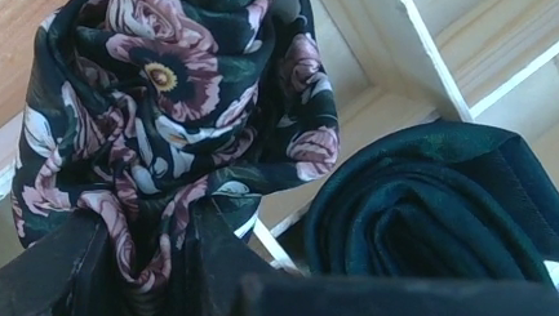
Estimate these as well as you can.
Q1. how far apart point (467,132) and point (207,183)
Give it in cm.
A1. Roughly 9.8 cm.

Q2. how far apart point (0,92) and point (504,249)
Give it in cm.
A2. Roughly 16.8 cm.

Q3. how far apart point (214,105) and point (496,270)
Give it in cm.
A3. Roughly 10.4 cm.

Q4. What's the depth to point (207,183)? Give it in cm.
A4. About 12.0 cm from the camera.

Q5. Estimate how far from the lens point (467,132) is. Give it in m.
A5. Maybe 0.184 m.

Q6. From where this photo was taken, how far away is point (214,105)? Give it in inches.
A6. Around 4.5 in.

